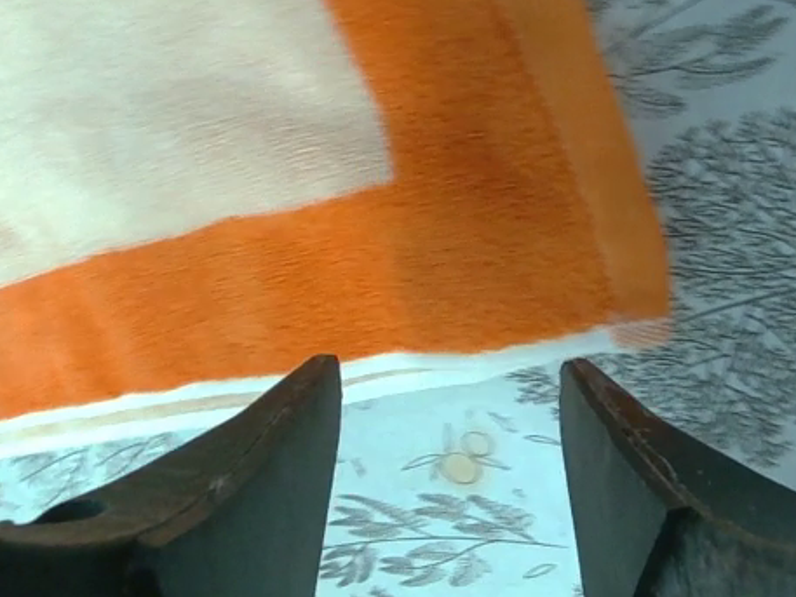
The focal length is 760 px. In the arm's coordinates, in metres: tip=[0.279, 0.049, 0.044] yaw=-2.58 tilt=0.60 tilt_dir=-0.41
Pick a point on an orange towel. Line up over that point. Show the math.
Orange towel: at (166, 129)
Where the gripper would land: (510, 290)
Gap right in the image ≈ -0.100 m
Gap up in the image ≈ 0.032 m
Image right, in the arm's axes = (cos(yaw), sin(yaw)) = (cos(-2.58), sin(-2.58)) = (-0.846, -0.533)
Image up, in the arm's axes = (-sin(yaw), cos(yaw)) = (0.533, -0.846)
Move = gap right × image right + gap up × image up = -0.100 × (-0.846, -0.533) + 0.032 × (0.533, -0.846) = (0.102, 0.026) m
Target = tip + move = (0.279, 0.049) + (0.102, 0.026) = (0.381, 0.075) m
Length of the move = √(0.102² + 0.026²) = 0.105 m
Lined up before the move (within 0.02 m)? 0.105 ≥ 0.02, so no
